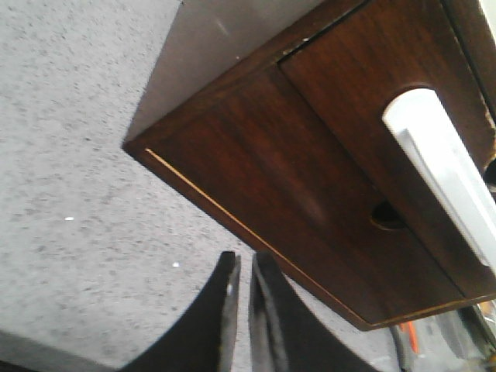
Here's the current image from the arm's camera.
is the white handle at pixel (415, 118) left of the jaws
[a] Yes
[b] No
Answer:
b
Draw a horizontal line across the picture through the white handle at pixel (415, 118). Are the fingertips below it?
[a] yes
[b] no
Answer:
a
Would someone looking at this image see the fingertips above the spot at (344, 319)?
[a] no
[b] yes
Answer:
b
